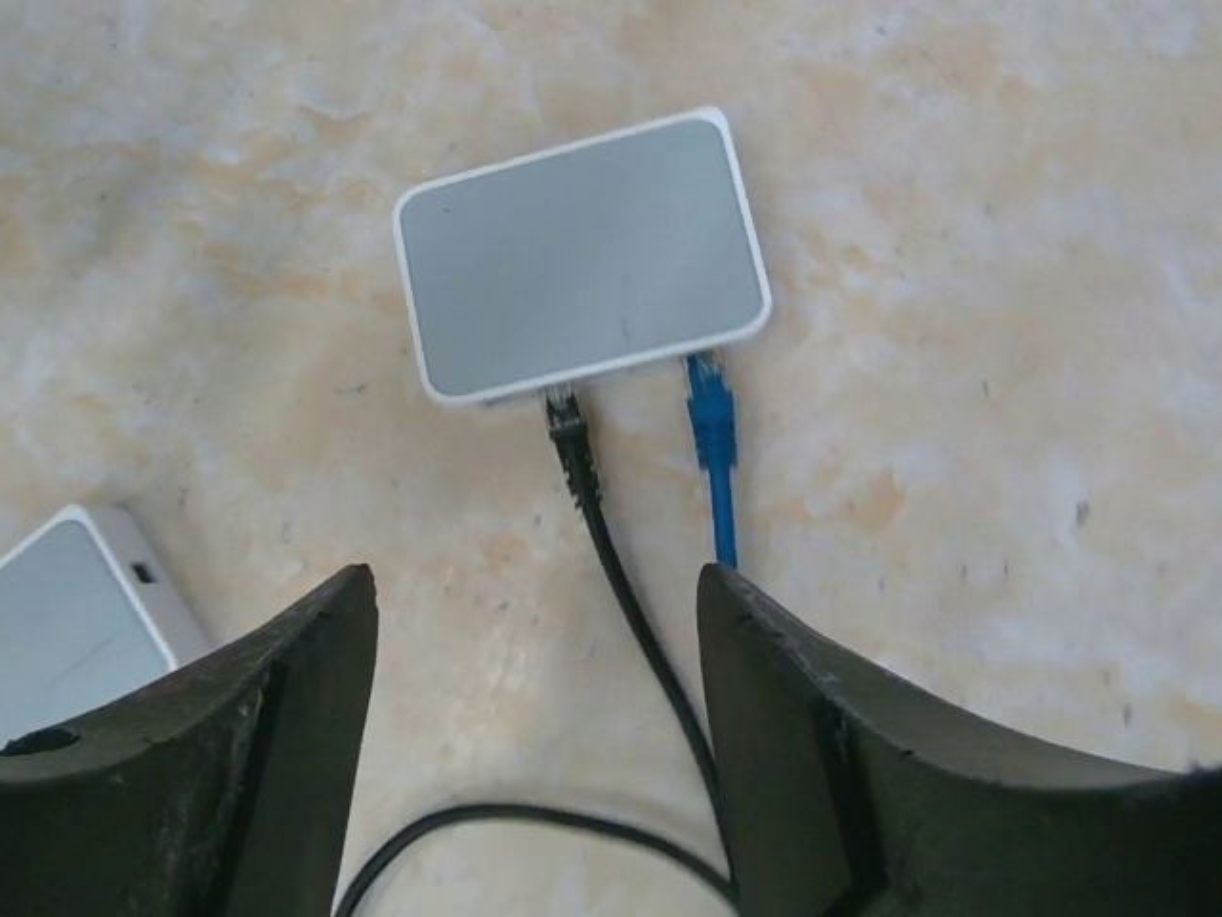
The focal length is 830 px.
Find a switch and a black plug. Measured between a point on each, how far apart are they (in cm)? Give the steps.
Switch: pixel (579, 256), depth ≈ 24.1 cm
Black plug: pixel (566, 417), depth ≈ 24.3 cm
Difference in the image plane ≈ 4.7 cm
Depth difference = 24.3 - 24.1 = 0.2 cm
Straight-line distance = √(difference in the image plane² + depth difference²) = √(4.7² + 0.2²) = 4.7 cm
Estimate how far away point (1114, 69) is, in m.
0.245
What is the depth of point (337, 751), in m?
0.117
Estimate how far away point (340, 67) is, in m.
0.282
